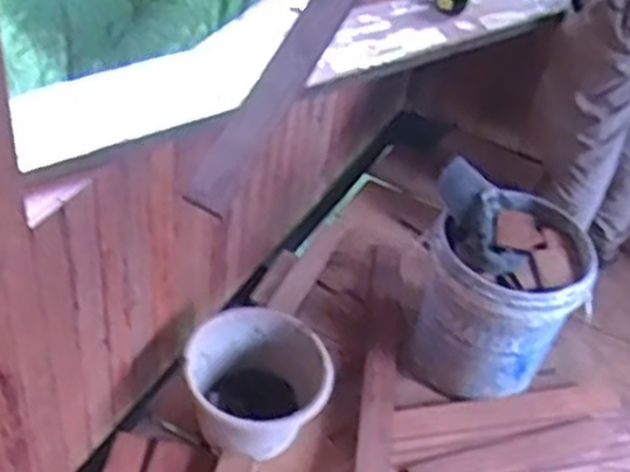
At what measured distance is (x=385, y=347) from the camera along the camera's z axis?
6.394 ft

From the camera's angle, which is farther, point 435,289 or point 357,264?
point 357,264

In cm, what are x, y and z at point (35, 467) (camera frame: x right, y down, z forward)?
(-47.6, 39.5, 142.4)

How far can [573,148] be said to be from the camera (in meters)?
1.81

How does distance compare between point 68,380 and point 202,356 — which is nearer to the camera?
point 68,380

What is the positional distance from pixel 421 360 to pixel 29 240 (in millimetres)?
962

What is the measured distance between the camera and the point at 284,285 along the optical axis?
2.09m

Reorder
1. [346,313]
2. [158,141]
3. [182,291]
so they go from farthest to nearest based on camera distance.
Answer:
1. [346,313]
2. [182,291]
3. [158,141]

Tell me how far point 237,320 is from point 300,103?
0.51m

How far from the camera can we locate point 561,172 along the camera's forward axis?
1.84 m

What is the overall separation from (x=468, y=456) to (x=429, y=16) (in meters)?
0.86

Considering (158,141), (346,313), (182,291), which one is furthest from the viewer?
(346,313)

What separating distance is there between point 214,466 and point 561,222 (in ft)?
2.79

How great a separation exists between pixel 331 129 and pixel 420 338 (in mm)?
601

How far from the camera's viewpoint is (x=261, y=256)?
80.04 inches

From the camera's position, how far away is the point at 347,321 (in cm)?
196.5

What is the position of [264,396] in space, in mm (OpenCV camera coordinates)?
(-99, 315, 1657)

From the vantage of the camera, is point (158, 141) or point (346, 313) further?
point (346, 313)

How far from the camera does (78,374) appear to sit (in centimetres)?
142.7

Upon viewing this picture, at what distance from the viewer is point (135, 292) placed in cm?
148.5

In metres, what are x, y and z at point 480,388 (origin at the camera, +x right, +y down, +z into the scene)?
(0.339, 0.312, 1.744)

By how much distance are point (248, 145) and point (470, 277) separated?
0.76 m

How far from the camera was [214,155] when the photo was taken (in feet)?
3.07
